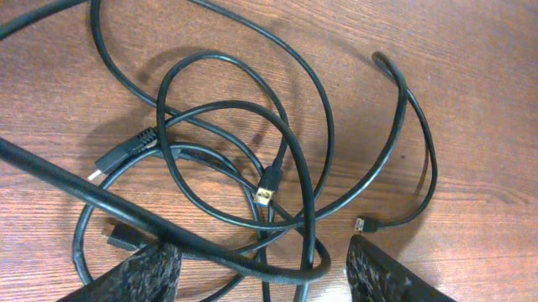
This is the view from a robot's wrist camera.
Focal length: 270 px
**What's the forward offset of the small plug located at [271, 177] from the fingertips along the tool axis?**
Approximately 123 mm.

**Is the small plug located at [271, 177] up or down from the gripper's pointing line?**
Down.

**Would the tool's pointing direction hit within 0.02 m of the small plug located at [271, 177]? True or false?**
False.

